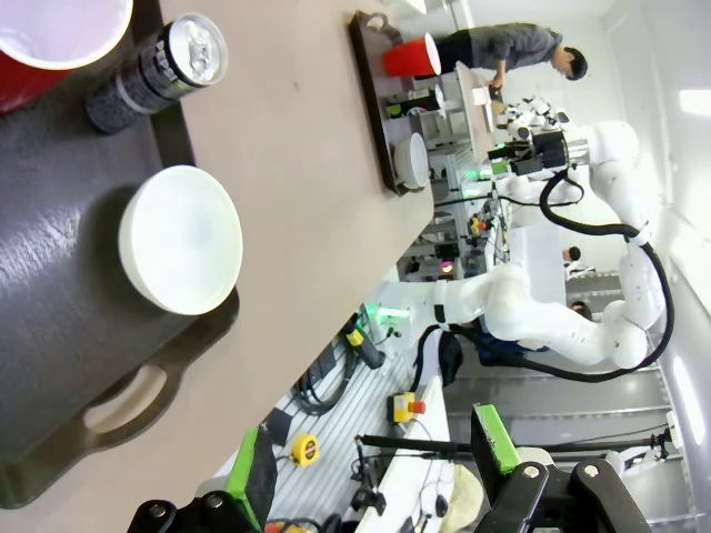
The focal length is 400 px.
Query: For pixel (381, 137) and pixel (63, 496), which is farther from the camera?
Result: Checking pixel (381, 137) against pixel (63, 496), the farther from the camera turns out to be pixel (381, 137).
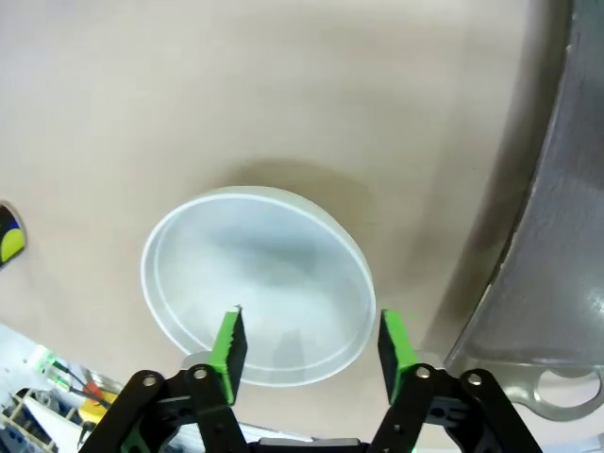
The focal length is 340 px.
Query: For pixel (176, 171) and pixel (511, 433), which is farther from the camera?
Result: Checking pixel (176, 171) against pixel (511, 433), the farther from the camera turns out to be pixel (176, 171).
